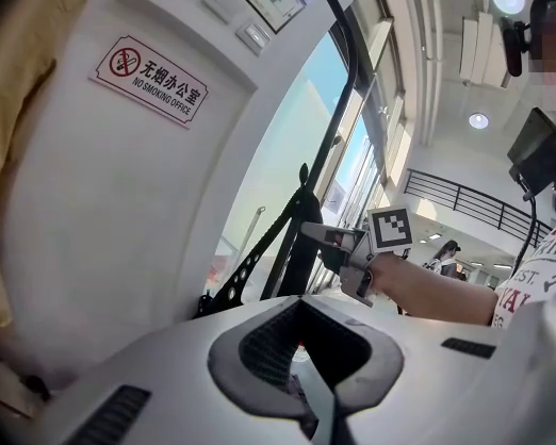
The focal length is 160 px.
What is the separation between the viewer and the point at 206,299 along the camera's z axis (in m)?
0.515

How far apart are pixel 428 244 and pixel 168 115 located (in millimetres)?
6437

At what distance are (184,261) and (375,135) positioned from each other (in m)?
2.584

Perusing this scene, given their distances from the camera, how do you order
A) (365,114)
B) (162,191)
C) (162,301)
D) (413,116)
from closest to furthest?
(162,191), (162,301), (365,114), (413,116)

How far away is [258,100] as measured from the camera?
38.6 cm

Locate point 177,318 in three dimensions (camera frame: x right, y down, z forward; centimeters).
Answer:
(-34.9, 32.5, 46.8)

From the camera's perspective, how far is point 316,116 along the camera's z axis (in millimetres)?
1100

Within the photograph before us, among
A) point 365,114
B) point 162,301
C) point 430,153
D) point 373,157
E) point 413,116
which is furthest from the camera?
point 430,153

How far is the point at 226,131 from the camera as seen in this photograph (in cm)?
39.4

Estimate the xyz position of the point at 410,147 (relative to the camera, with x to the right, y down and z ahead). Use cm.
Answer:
(336.5, -196.3, 307.9)

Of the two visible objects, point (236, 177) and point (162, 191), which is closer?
point (162, 191)

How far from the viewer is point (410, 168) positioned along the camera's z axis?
12.158ft

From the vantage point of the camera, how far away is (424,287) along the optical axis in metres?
0.185

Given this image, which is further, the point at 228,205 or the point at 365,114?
the point at 365,114

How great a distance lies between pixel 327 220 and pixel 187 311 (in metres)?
1.610

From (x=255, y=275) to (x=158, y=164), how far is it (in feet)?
3.895

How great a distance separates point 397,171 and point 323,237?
13.610 ft

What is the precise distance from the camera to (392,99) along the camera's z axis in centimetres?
228.9

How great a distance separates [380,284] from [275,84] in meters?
0.570

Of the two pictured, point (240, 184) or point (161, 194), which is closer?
point (161, 194)

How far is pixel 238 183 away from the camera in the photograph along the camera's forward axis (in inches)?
17.99

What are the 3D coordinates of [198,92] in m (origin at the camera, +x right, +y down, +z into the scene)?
(-0.201, -0.310, 0.310)

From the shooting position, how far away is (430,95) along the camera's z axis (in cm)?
210.4
